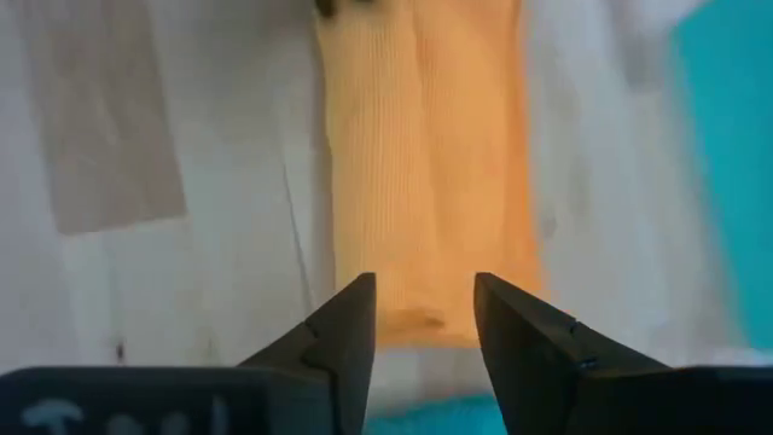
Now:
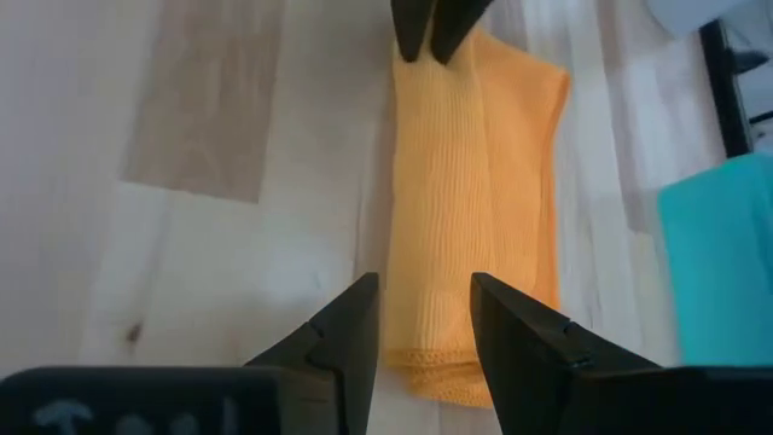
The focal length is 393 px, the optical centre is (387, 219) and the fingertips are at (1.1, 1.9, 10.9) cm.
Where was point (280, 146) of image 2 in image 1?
[189, 151]
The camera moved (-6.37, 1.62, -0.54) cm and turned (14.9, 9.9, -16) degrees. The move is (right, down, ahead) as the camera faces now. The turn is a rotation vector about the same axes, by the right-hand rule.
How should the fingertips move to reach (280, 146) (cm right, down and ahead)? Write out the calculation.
Match in image 1: (189, 151)
Lens distortion: small
With the camera's turn undone = (189, 151) rotated by (-14.9, -9.9, 16) degrees = (119, 185)
Shift in x = 119 - 280 = -161 px
Pixels from centre = 119 - 387 = -268 px
Depth = (focal length · move right - pixels from centre · move ahead) / shift = (393 · (-6.37) - (-268) · (-0.54)) / (-161) = (-2503.41 - 144.72) / (-161) = -2648.13 / (-161) = 16.4 cm
Right of the camera = (x - centre x) · depth / focal length = (280 - 387) · 16.4 / 393 = -4.5 cm
Down from the camera = (y - centre y) · depth / focal length = (146 - 219) · 16.4 / 393 = -3.0 cm
Offset = (right, down, depth) - fingertips = (-4.5, -3.0, 16.4) - (1.1, 1.9, 10.9) = (-5.6, -4.9, 5.5) cm
Would the fingertips close on that exact spot? no
